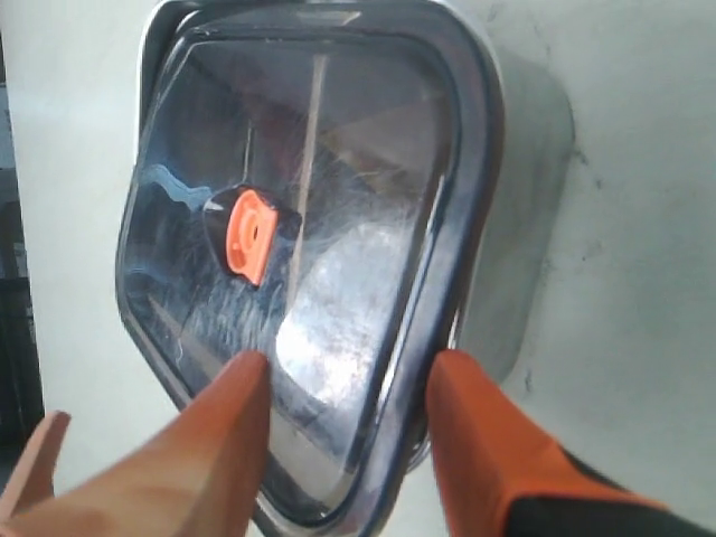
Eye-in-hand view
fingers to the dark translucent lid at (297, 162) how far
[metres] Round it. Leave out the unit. 0.08
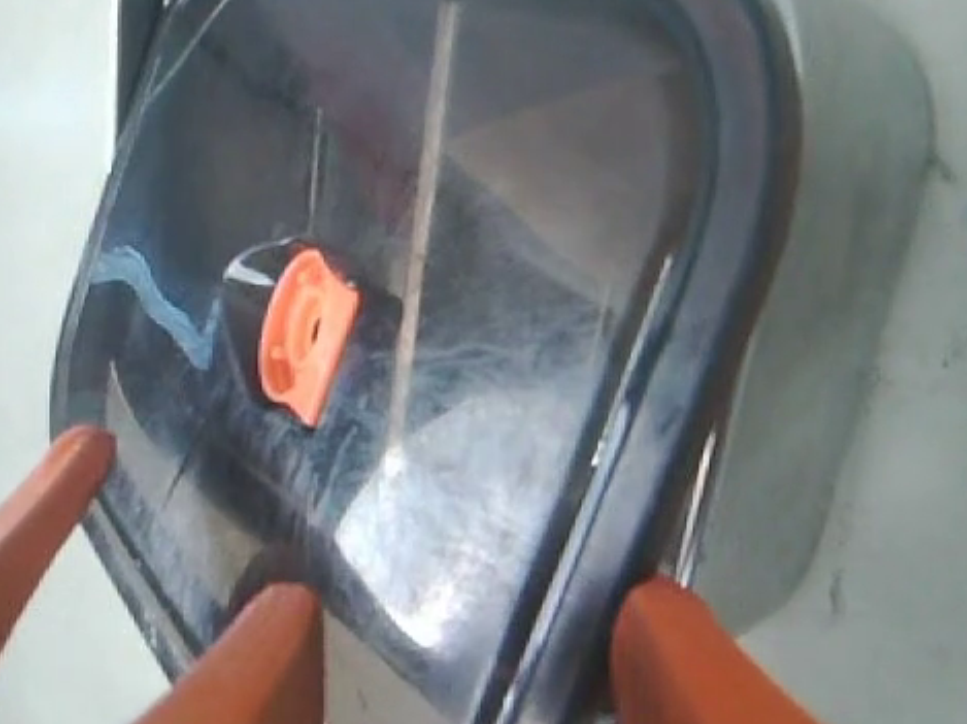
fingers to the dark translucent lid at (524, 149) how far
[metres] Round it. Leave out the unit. 0.07
